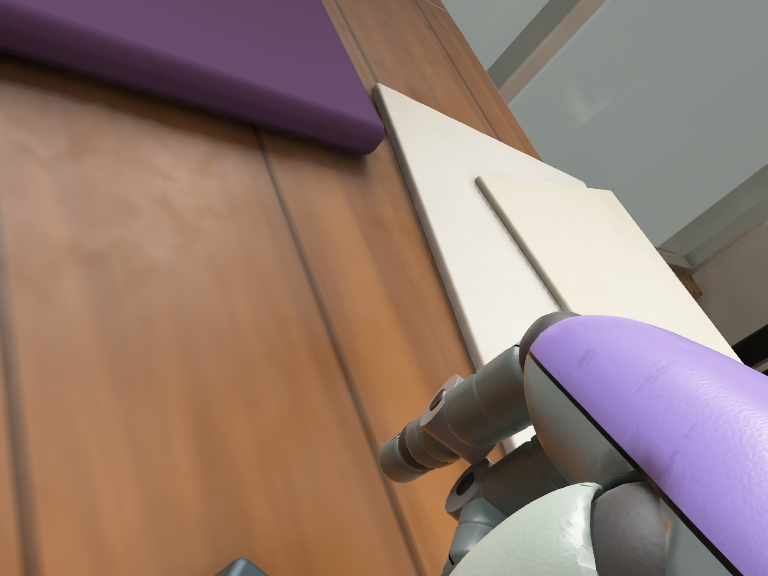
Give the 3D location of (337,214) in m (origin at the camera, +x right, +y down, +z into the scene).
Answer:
(-0.022, -0.035, 0.335)

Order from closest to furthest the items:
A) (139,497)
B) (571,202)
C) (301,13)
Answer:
1. (139,497)
2. (301,13)
3. (571,202)

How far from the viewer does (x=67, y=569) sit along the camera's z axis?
6.66 inches

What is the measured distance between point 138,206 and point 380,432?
12.3 cm

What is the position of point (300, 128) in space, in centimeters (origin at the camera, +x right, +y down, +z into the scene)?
(-4.1, -7.9, 34.4)

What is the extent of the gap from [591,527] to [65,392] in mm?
163

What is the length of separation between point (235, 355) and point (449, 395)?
10.5cm

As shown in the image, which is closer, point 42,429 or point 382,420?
point 42,429

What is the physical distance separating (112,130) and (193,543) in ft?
0.540

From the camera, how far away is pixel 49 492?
17.7cm

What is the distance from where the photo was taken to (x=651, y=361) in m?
0.095

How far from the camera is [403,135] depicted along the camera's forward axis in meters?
0.414

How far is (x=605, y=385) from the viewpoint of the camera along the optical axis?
0.096 meters

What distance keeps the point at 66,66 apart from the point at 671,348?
25.7cm

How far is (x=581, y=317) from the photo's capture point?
4.84 inches

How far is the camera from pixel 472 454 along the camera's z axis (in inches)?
6.48

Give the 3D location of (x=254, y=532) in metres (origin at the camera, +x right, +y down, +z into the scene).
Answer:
(-0.038, 0.072, 0.206)

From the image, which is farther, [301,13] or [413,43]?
[413,43]

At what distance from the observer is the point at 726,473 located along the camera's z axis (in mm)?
70

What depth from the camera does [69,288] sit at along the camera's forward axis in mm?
218

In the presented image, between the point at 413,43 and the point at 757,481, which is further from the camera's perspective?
the point at 413,43

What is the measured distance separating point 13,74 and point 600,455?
0.257 m

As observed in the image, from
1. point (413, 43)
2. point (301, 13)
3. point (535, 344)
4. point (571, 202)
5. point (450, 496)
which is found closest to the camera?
point (535, 344)
